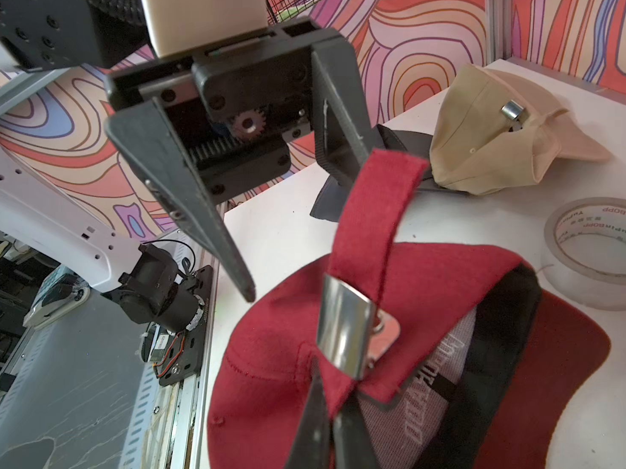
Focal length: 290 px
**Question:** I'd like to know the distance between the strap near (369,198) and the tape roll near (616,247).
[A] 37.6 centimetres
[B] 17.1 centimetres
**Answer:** [A]

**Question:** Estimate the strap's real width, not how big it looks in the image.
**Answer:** 1.6 centimetres.

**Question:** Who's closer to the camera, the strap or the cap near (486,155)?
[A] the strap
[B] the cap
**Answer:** [A]

